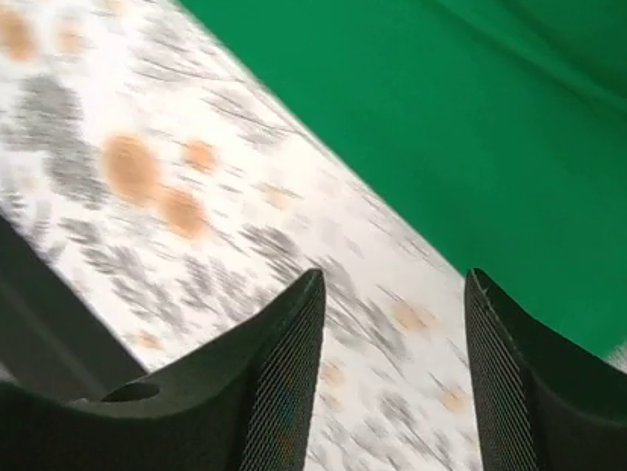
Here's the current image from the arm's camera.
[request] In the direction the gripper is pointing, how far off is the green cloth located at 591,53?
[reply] 4.2 inches
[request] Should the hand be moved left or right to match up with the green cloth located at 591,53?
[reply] right
